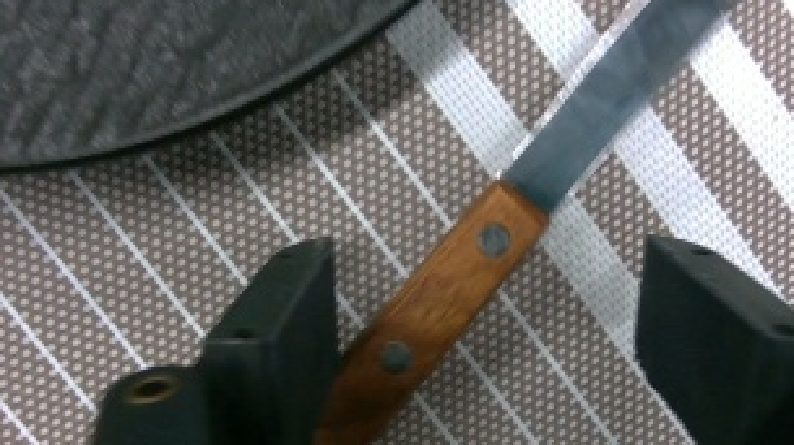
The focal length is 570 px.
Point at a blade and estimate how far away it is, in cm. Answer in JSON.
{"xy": [680, 3], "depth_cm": 12.1}
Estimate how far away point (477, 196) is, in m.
0.124
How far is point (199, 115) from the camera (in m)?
0.097
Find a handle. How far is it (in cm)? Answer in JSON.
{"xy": [394, 357], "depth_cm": 10.2}
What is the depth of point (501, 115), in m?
0.123
